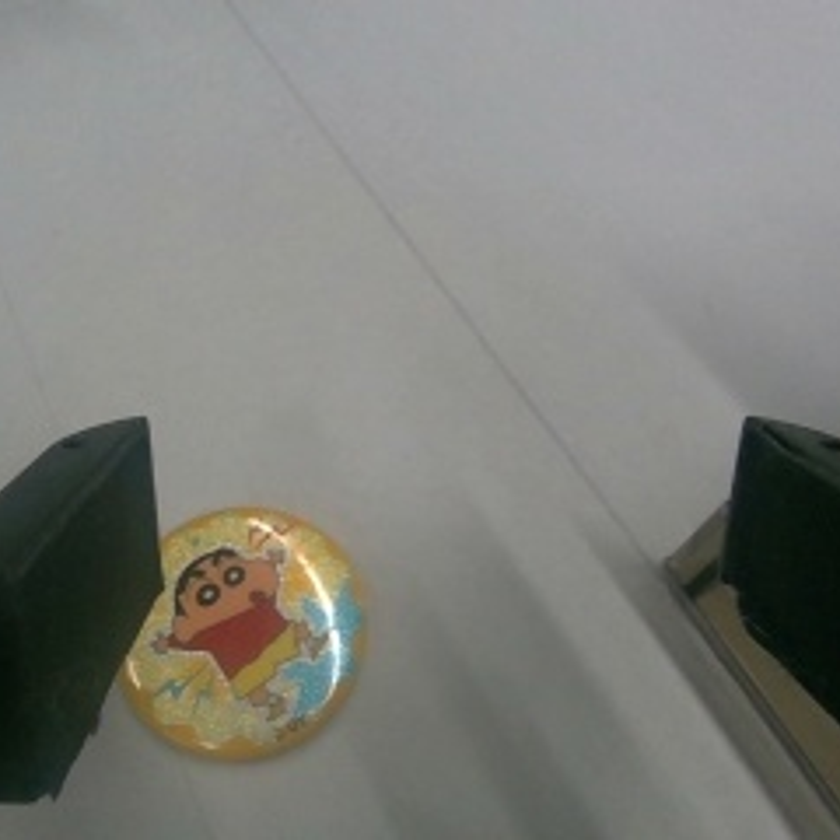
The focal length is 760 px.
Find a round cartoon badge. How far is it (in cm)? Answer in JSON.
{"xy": [246, 649], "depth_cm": 12.9}
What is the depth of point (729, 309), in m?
0.180
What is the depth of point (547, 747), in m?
0.128
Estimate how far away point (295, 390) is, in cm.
16.5
